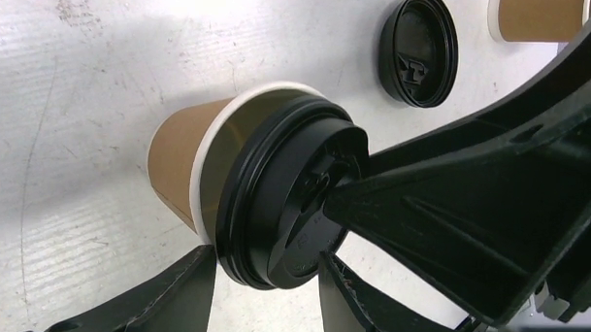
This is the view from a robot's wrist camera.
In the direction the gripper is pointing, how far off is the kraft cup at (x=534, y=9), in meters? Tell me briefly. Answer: That'd be 0.311 meters.
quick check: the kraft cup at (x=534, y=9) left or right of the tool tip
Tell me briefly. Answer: Right!
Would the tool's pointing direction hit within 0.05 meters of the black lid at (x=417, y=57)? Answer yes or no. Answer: no
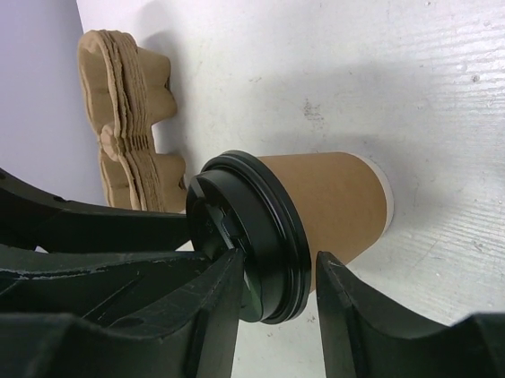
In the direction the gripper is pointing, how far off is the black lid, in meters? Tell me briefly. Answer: That'd be 0.016 meters.
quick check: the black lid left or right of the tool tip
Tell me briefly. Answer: Left!
